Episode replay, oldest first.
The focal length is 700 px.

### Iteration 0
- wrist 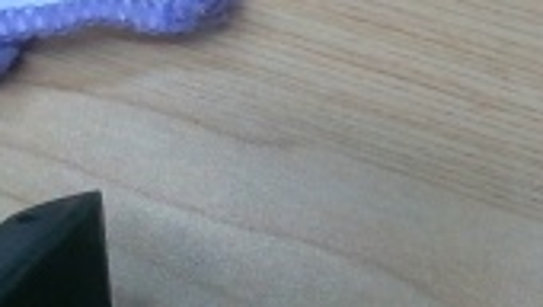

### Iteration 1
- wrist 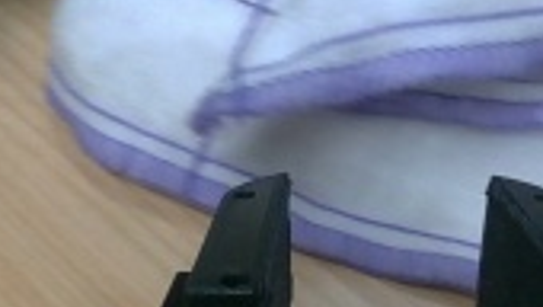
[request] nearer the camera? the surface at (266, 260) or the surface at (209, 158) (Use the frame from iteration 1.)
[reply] the surface at (266, 260)
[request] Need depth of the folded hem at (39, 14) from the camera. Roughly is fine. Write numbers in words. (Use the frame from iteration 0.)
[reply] one hundred twenty-six millimetres
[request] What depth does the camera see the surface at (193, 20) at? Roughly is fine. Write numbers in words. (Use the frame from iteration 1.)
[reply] one hundred fifty-eight millimetres
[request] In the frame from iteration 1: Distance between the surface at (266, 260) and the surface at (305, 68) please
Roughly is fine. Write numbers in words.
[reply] sixty millimetres
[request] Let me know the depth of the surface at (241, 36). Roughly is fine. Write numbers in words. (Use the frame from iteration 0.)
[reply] one hundred twenty-nine millimetres
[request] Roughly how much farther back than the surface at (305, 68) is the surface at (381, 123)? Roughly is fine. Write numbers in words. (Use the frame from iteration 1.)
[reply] twenty-two millimetres
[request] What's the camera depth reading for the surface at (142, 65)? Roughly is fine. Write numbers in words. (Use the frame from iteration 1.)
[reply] one hundred fifty-seven millimetres
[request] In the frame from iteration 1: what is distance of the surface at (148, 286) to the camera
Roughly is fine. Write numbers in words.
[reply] one hundred forty-seven millimetres
